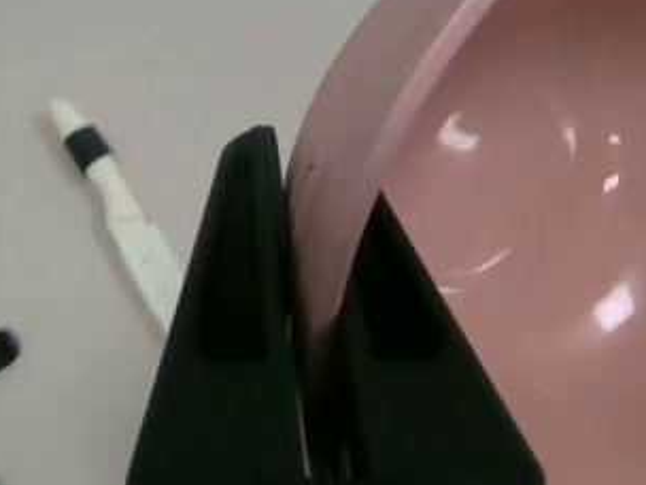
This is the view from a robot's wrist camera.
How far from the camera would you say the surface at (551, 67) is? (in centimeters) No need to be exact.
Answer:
Around 15 cm
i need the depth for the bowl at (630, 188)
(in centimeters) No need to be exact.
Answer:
Around 17 cm
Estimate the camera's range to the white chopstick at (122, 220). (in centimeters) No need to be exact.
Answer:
Around 40 cm
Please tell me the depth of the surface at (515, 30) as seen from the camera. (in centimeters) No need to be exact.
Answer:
Around 14 cm
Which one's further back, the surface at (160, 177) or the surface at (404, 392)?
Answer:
The surface at (160, 177)
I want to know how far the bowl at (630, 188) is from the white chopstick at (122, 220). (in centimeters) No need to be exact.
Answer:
Around 30 cm
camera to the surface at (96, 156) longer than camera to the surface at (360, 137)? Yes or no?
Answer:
Yes
